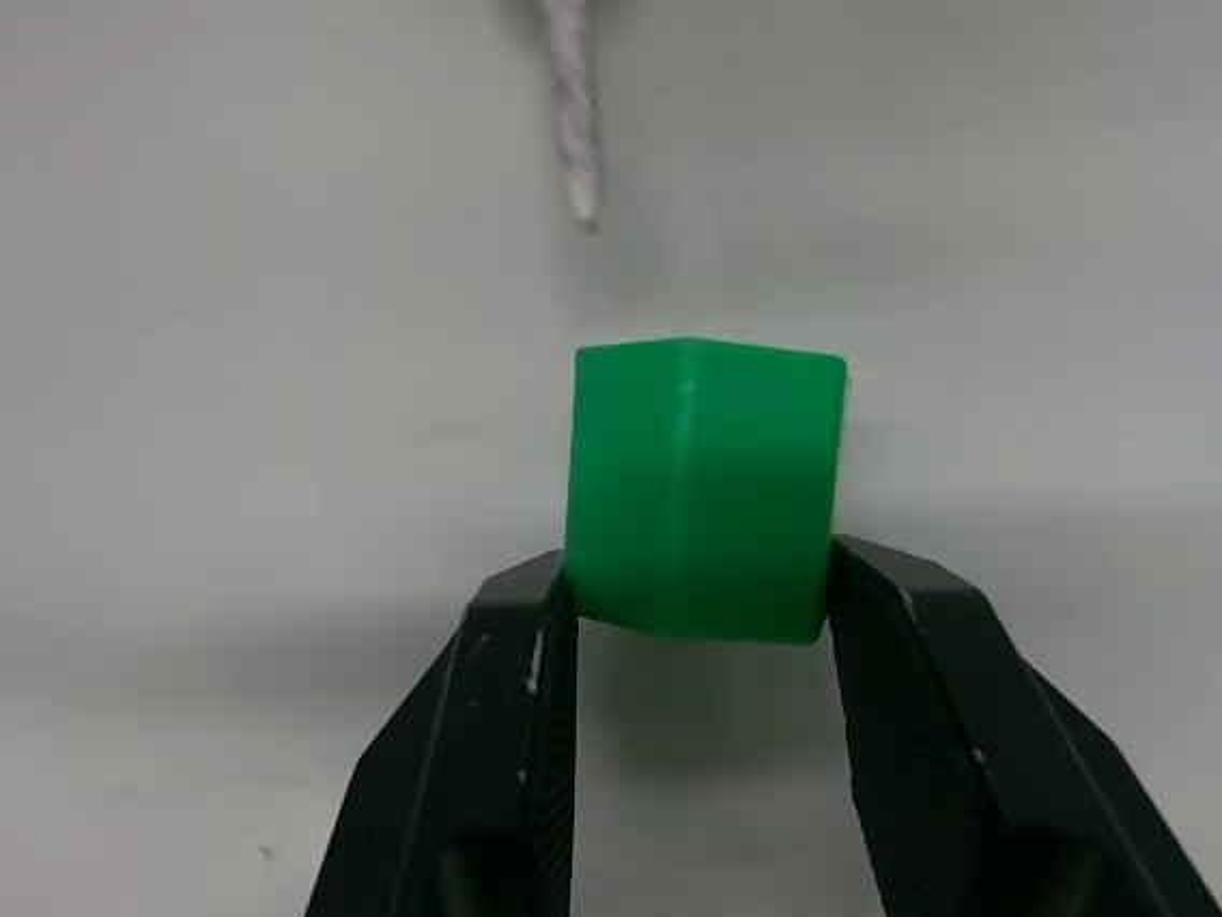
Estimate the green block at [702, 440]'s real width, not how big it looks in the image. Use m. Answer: The real width of the green block at [702, 440] is roughly 0.028 m.
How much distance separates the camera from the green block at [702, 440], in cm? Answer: From where the picture was taken, the green block at [702, 440] is about 8.3 cm away.
